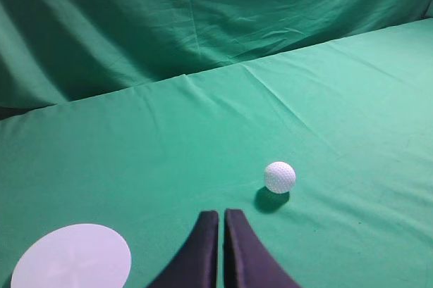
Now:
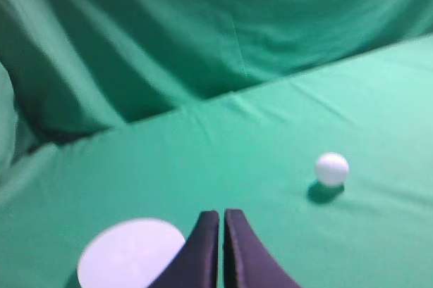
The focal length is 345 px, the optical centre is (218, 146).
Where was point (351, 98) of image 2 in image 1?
[303, 94]
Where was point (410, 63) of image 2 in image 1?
[360, 58]
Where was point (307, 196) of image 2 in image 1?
[254, 203]
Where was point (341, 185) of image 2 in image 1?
[287, 194]
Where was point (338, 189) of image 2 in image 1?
[284, 197]
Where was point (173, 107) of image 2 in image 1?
[121, 86]
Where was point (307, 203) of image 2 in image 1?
[253, 210]
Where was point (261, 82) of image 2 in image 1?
[215, 65]
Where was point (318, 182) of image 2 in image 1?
[266, 189]
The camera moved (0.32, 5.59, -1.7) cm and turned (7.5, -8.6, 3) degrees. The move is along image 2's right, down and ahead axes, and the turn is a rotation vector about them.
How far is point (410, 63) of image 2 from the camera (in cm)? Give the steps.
Same point in image 1: (360, 58)
Lens distortion: small
Corrected for the turn = (360, 58) rotated by (-7.5, 8.6, -3) degrees = (416, 91)
Parallax in y = 91 - 63 = 28 px
Pixels from centre = 91 - 146 = -55 px
Depth = (focal length * move down - pixels from centre * move ahead) / parallax = (345 * 5.59 - (-55) * (-1.7)) / 28 = (1928.55 - 93.5) / 28 = 1835.05 / 28 = 65.5 cm
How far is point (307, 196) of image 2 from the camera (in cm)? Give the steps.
Same point in image 1: (254, 203)
Lens distortion: small
Corrected for the turn = (254, 203) rotated by (-7.5, 8.6, -3) degrees = (314, 250)
Parallax in y = 250 - 196 = 54 px
Pixels from centre = 250 - 146 = 104 px
Depth = (focal length * move down - pixels from centre * move ahead) / parallax = (345 * 5.59 - 104 * (-1.7)) / 54 = (1928.55 - (-176.8)) / 54 = 2105.35 / 54 = 39.0 cm
